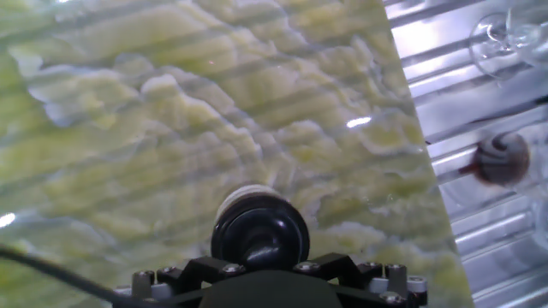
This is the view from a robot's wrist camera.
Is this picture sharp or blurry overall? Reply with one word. Blurry
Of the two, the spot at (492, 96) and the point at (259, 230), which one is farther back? spot at (492, 96)
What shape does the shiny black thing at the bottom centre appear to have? It looks rounded, with a roughly circular outline.
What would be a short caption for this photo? Robot gripper above a marbled green surface
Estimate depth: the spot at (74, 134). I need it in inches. 13.4
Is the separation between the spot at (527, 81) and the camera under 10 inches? no
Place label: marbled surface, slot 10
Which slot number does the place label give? The label gives slot 10.
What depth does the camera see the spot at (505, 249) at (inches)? 15.4
